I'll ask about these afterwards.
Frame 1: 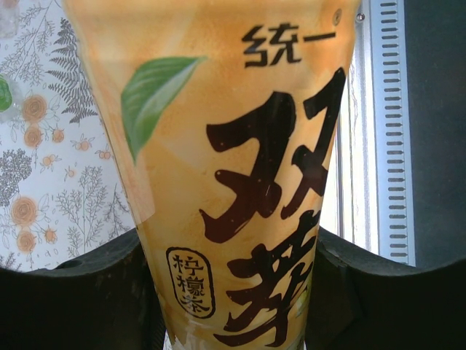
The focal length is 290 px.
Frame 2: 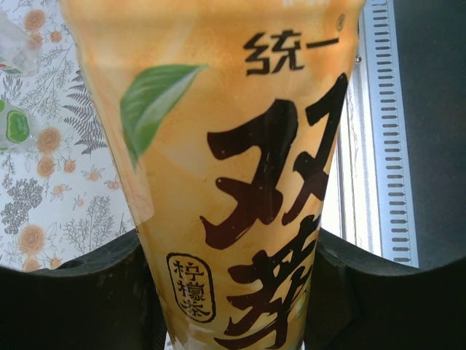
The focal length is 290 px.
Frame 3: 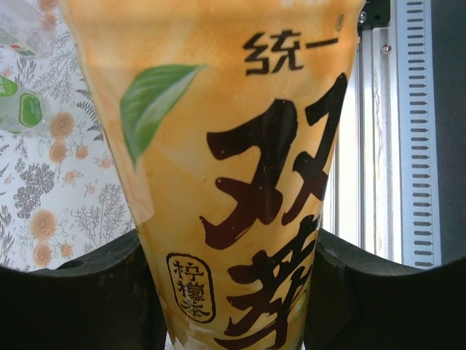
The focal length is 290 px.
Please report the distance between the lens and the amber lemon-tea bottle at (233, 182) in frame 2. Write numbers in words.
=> Five centimetres.
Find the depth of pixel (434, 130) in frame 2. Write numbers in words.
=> Thirty-six centimetres.
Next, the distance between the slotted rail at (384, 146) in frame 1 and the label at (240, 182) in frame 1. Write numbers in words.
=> Thirty-five centimetres.
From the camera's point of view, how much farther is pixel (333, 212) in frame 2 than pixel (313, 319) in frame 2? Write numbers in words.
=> Twenty-six centimetres.
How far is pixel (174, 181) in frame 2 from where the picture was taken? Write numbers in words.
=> Five centimetres.
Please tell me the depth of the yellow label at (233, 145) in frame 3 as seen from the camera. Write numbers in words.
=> Five centimetres.
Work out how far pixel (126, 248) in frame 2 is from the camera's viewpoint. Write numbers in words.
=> Nine centimetres.
